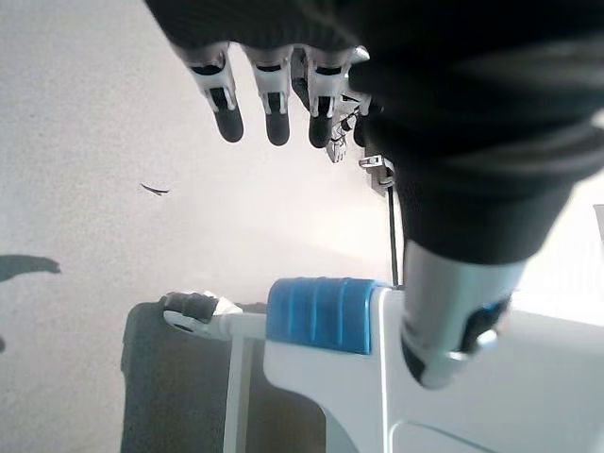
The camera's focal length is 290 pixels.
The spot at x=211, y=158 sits 28.0 inches from the camera.
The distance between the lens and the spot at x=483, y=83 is 2.1 inches.
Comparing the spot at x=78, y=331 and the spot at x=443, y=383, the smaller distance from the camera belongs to the spot at x=443, y=383.
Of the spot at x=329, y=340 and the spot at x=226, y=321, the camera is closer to the spot at x=329, y=340.
